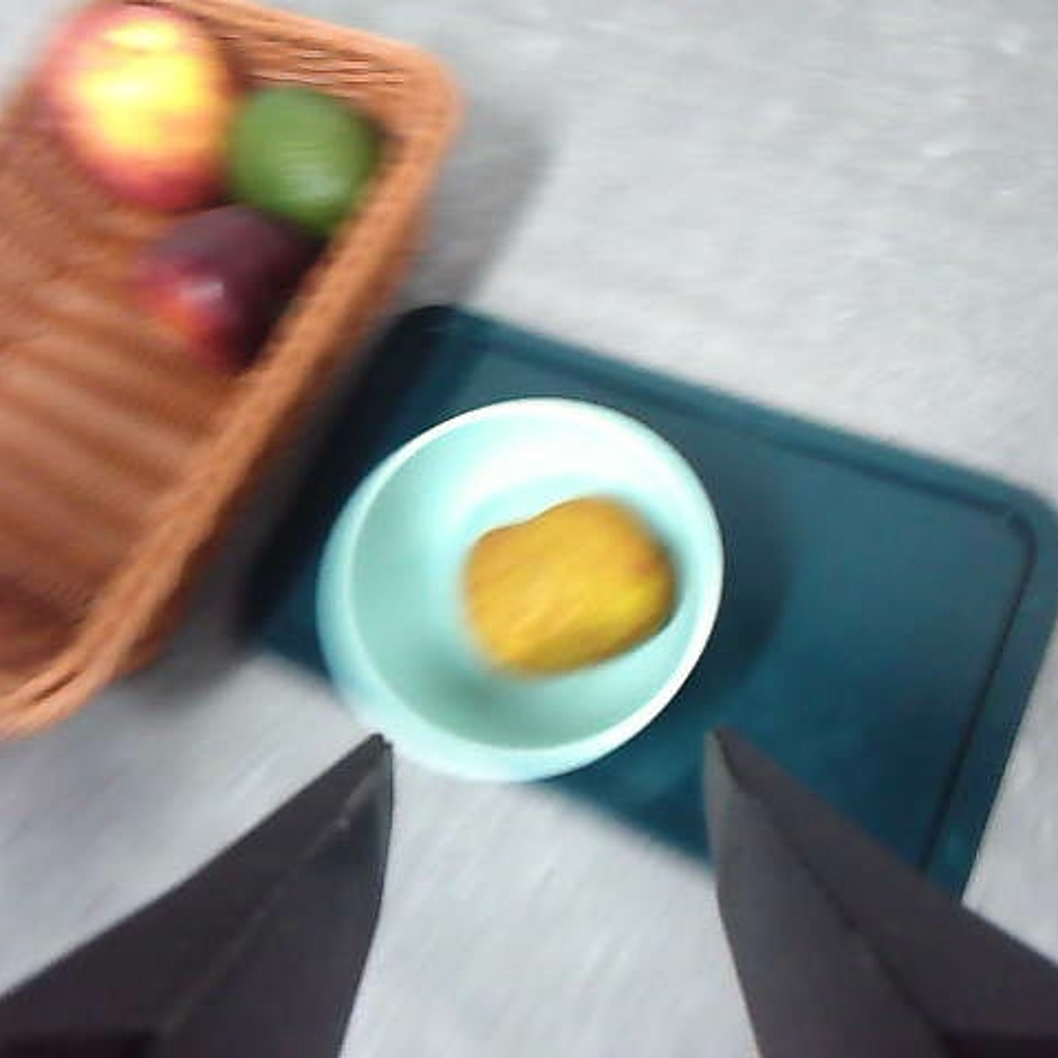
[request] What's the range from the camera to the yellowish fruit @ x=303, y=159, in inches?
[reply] That's 14.6 in.
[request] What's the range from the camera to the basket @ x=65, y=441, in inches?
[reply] That's 16.2 in.
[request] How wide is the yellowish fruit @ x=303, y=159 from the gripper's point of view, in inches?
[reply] Probably around 2.3 in.
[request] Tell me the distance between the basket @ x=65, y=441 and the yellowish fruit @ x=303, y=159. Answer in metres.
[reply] Approximately 0.154 m.
